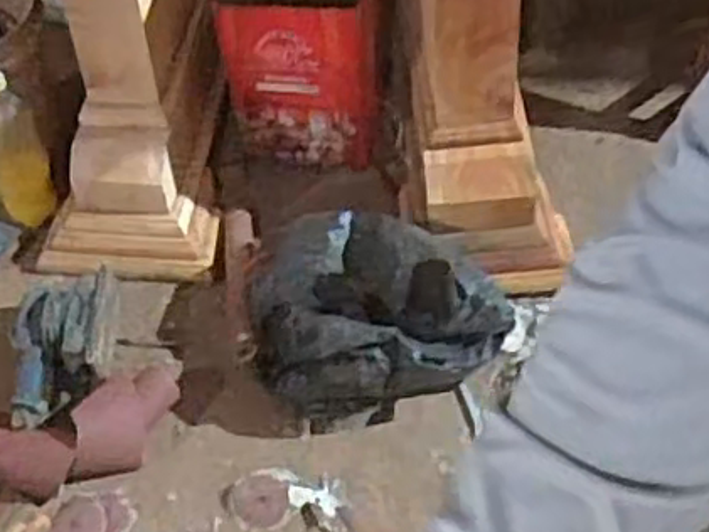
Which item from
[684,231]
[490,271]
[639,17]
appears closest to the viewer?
[684,231]

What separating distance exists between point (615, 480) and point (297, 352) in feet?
3.690

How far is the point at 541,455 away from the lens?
13.59 inches

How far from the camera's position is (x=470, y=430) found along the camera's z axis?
1.489m

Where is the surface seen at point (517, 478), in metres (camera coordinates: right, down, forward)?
(0.055, 0.072, 0.345)

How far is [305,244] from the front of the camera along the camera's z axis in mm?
1561

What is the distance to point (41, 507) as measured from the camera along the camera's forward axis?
4.673ft

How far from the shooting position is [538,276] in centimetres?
163.1

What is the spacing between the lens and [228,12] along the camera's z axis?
5.406ft

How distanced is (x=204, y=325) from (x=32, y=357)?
0.266m

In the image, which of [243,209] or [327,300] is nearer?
[327,300]

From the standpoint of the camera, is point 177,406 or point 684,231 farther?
point 177,406

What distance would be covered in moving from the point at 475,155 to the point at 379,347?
36.2 cm

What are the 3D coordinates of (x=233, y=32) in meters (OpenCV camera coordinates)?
(-0.195, -0.376, 1.636)

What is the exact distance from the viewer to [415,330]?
4.715ft

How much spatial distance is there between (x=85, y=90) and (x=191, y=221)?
0.276m

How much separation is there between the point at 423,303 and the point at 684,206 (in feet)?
3.641

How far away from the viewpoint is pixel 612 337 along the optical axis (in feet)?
1.137

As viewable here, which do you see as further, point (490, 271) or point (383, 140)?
point (383, 140)

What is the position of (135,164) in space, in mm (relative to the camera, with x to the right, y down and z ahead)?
(-361, -168, 1672)

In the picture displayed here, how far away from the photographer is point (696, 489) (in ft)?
1.150

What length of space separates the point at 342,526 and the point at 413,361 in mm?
249

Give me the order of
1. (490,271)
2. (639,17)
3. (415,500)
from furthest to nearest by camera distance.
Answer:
1. (639,17)
2. (490,271)
3. (415,500)
